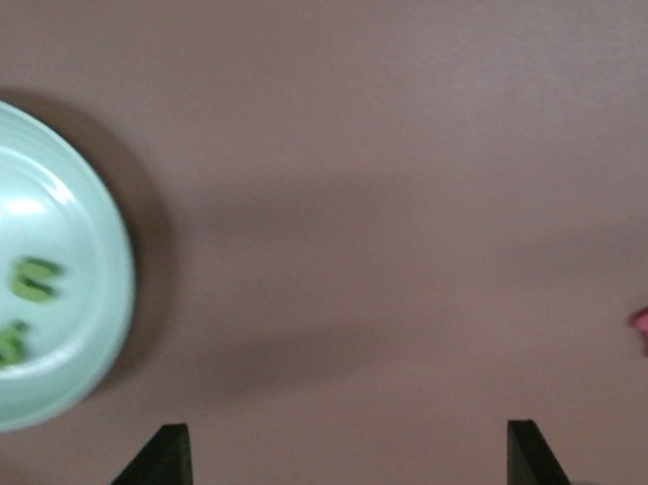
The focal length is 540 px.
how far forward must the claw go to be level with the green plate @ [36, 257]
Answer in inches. 6.4
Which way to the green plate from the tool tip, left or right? left
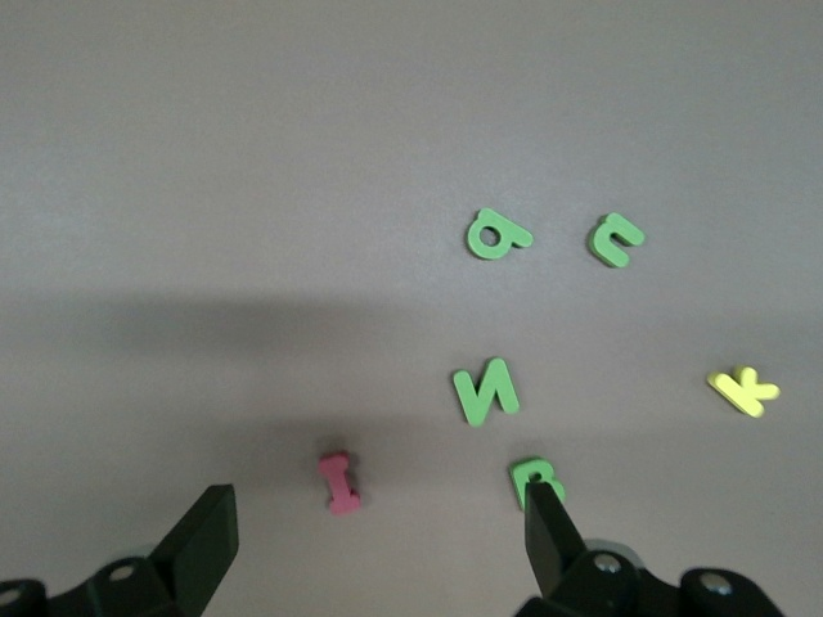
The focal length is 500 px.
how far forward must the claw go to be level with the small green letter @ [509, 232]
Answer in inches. 4.3
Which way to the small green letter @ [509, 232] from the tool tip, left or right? right
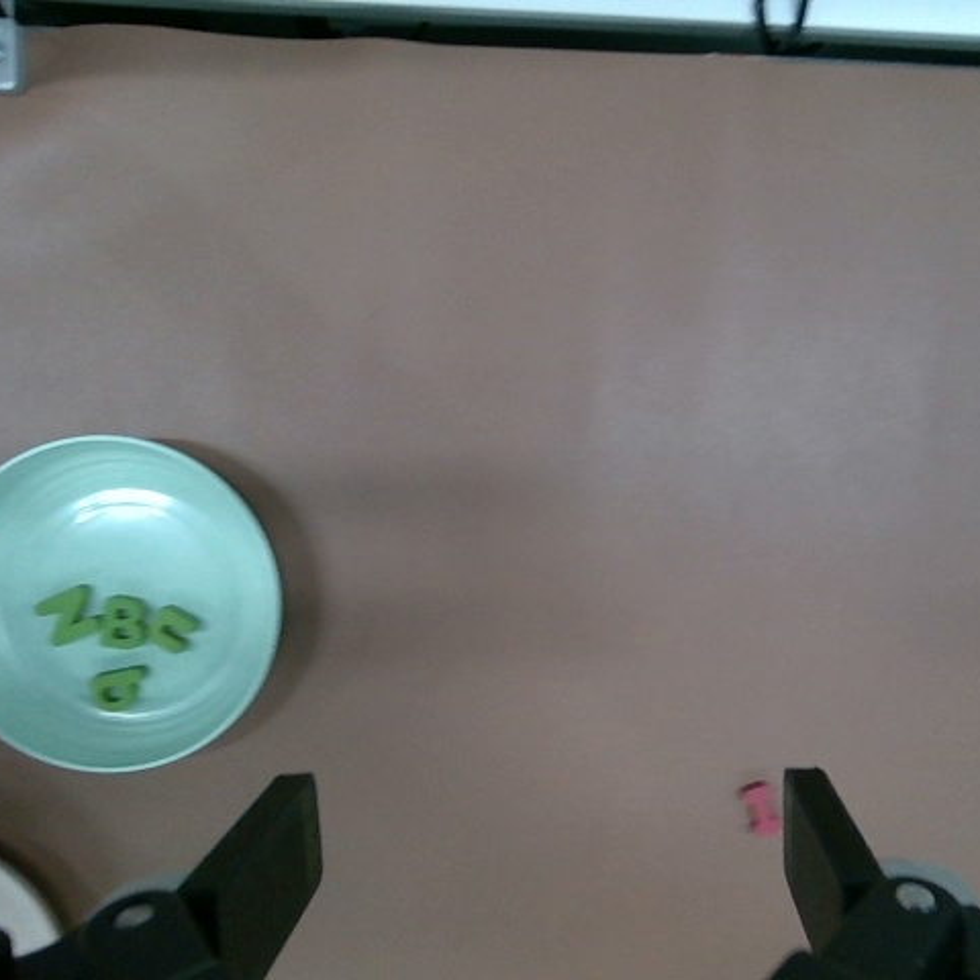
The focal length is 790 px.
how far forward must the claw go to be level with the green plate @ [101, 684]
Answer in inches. 12.0
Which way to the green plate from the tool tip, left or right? left
